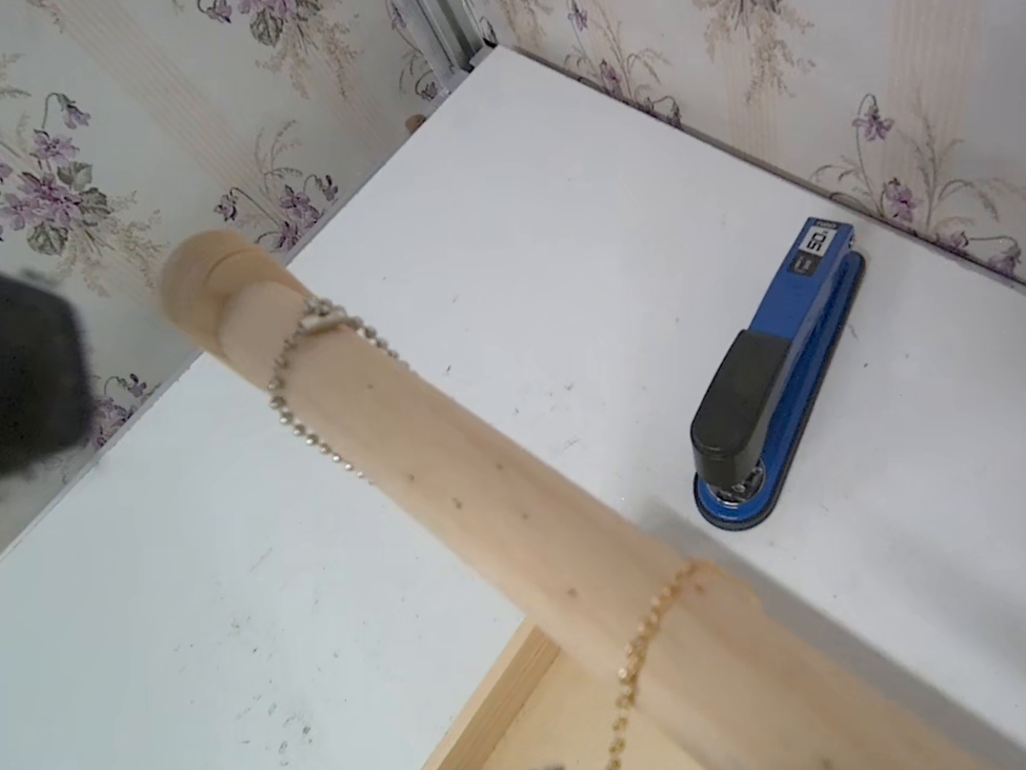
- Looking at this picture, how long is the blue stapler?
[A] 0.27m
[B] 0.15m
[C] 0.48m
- [B]
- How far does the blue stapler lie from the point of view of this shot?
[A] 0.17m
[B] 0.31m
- [B]
